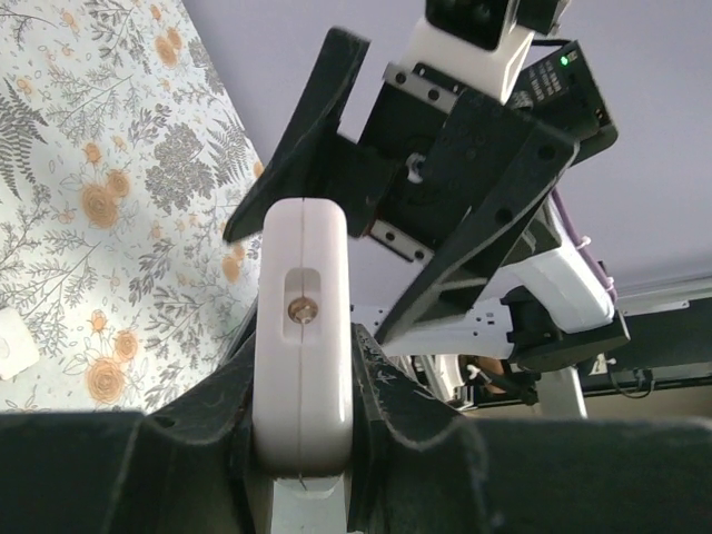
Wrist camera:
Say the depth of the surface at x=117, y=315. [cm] Depth: 45.0 cm.
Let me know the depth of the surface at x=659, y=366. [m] Approximately 0.959 m.
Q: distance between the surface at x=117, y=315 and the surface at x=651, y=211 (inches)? ~31.1 in
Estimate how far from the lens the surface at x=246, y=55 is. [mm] It's 743 mm away.
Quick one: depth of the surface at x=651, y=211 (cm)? Estimated at 79.0 cm.
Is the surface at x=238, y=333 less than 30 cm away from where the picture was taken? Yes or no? no
